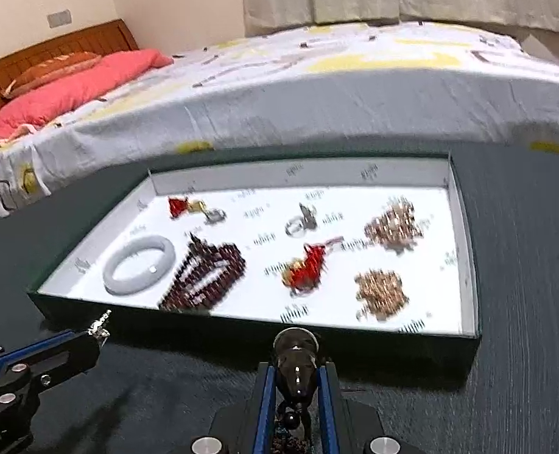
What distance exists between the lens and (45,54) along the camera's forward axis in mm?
1529

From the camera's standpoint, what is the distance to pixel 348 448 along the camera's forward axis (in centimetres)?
7.2

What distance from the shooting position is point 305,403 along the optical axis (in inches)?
4.32

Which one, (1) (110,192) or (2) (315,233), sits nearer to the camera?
(2) (315,233)

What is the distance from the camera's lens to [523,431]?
133 mm

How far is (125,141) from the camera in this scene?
0.704m

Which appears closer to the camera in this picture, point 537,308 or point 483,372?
point 483,372

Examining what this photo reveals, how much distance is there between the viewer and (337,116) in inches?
21.48

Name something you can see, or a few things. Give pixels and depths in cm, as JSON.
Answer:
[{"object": "dark bead pendant", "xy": [295, 371], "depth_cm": 11.3}]

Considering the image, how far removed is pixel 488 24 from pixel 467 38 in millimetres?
698

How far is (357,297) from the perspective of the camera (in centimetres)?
23.2

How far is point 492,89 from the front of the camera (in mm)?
446

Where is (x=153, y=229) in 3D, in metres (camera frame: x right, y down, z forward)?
(-0.128, 0.000, 0.370)

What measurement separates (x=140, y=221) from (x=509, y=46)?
4.514ft

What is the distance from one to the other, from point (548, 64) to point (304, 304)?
74.5cm

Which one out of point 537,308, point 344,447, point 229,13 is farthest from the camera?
point 229,13

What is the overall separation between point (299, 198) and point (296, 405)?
261 millimetres

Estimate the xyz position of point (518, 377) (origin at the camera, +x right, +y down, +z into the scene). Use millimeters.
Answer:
(128, 76, 159)
